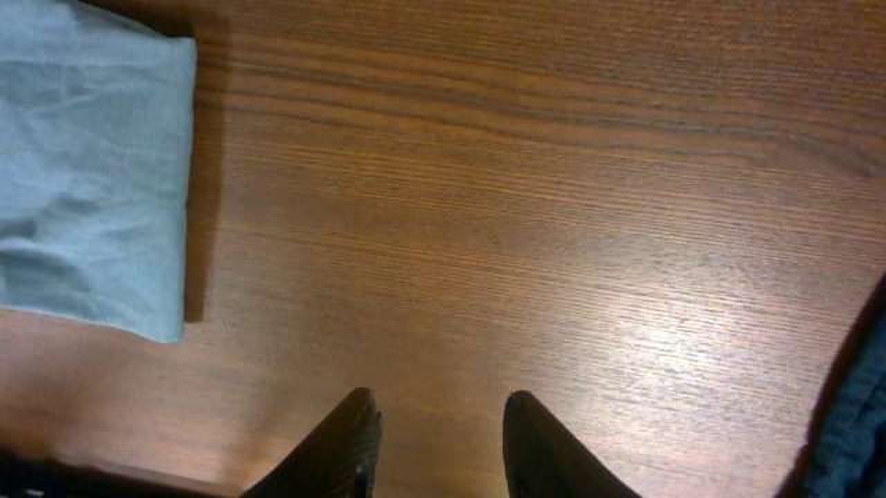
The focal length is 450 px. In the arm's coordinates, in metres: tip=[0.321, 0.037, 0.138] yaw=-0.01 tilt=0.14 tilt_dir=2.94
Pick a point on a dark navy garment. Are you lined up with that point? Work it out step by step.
Dark navy garment: pixel (847, 469)
Going straight down, the gripper lands at: (481, 204)
Offset right in the picture: about 0.206 m
Offset up in the picture: about -0.135 m
Picture right, in the arm's axes = (cos(yaw), sin(yaw)) = (cos(-0.01), sin(-0.01)) = (1.000, -0.010)
Picture up, in the arm's axes = (-sin(yaw), cos(yaw)) = (0.010, 1.000)
Move = offset right * picture right + offset up * picture up = 0.206 * (1.000, -0.010) + (-0.135) * (0.010, 1.000) = (0.205, -0.137) m
Target = tip + move = (0.321, 0.037) + (0.205, -0.137) = (0.526, -0.100) m
Distance to move = sqrt(0.205^2 + (-0.137)^2) = 0.247 m
Lined up (within 0.02 m)? 0.247 >= 0.02, so no
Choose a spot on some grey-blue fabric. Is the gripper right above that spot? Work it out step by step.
Grey-blue fabric: pixel (97, 75)
Going straight down, the gripper lands at: (481, 204)
Offset right in the picture: about -0.204 m
Offset up in the picture: about 0.061 m
Picture right, in the arm's axes = (cos(yaw), sin(yaw)) = (cos(-0.01), sin(-0.01)) = (1.000, -0.010)
Picture up, in the arm's axes = (-sin(yaw), cos(yaw)) = (0.010, 1.000)
Move = offset right * picture right + offset up * picture up = -0.204 * (1.000, -0.010) + 0.061 * (0.010, 1.000) = (-0.203, 0.063) m
Target = tip + move = (0.321, 0.037) + (-0.203, 0.063) = (0.118, 0.100) m
Distance to move = sqrt((-0.203)^2 + 0.063^2) = 0.213 m
Lined up (within 0.02 m)? 0.213 >= 0.02, so no
